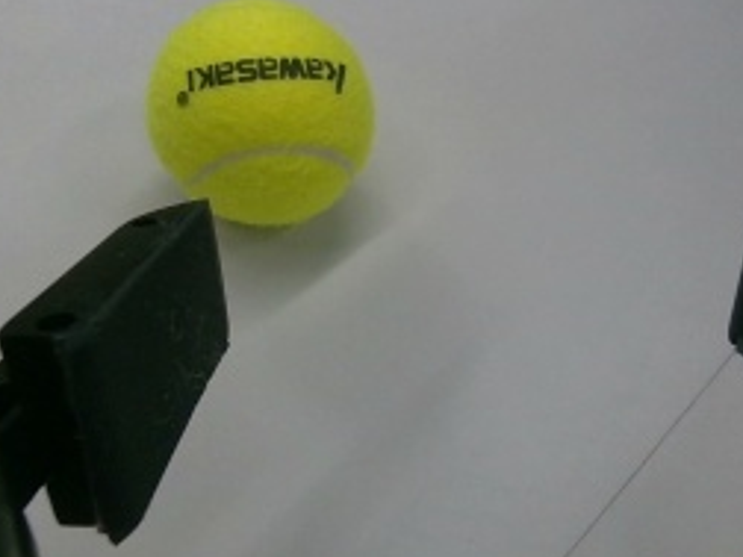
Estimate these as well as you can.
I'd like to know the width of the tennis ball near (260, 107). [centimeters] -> 6.2 cm
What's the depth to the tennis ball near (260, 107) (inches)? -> 6.5 in
